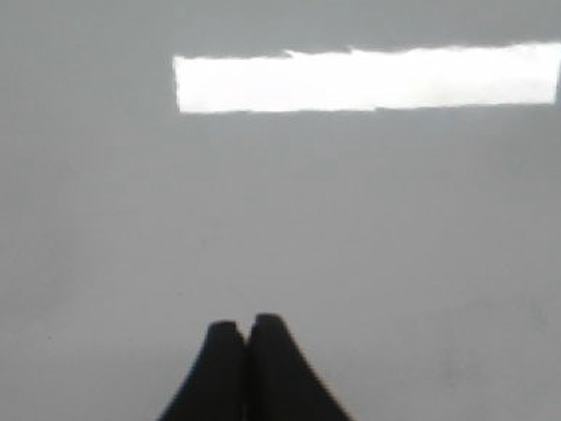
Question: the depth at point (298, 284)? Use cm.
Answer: 26.1 centimeters

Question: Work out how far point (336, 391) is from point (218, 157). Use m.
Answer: 0.097 meters

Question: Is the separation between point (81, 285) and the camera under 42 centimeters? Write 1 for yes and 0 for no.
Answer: 1

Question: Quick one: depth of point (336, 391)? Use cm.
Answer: 25.0 centimeters

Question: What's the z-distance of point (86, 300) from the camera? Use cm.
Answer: 26.2 centimeters

